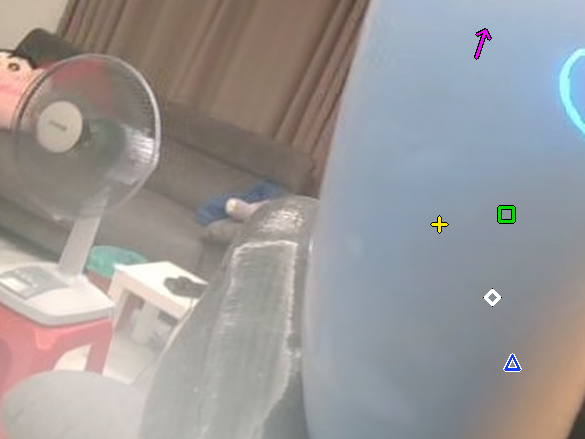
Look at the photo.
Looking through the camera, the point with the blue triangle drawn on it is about 6.0 cm away.
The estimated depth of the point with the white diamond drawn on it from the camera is 5.8 cm.
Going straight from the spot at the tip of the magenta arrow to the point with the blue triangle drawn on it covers 3.1 cm.
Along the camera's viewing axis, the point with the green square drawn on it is 5.5 cm out.
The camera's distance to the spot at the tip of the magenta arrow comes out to 5.3 cm.
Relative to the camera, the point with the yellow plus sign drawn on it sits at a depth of 5.8 cm.
